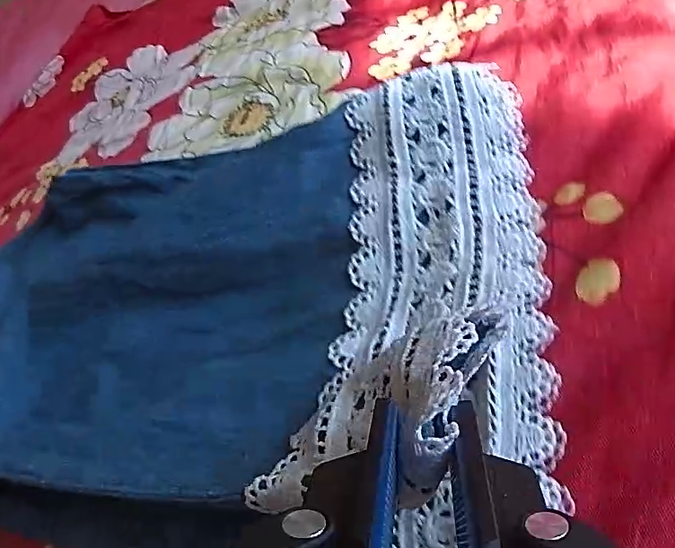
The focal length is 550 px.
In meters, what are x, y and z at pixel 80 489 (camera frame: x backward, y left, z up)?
(-0.205, 0.113, -0.090)

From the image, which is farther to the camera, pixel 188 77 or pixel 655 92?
pixel 188 77

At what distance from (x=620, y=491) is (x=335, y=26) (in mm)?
382

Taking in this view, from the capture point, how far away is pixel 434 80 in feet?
0.739

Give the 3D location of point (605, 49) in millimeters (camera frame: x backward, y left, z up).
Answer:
(-236, -130, 114)

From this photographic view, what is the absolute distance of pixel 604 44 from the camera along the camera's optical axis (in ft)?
0.783

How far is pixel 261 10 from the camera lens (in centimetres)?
46.7

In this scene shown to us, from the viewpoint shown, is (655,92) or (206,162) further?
(206,162)

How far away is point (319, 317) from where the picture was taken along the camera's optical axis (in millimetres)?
213

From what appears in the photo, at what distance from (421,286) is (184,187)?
166mm

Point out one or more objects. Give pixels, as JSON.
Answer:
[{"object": "white lace hem", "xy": [454, 229]}]

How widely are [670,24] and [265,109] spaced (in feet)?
0.833

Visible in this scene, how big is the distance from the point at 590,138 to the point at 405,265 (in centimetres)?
10.1

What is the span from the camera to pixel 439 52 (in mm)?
315

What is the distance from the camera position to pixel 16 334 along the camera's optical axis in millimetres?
293

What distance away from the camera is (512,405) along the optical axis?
0.501 ft

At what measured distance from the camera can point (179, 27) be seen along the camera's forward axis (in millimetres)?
504

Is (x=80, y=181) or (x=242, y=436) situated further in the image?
(x=80, y=181)
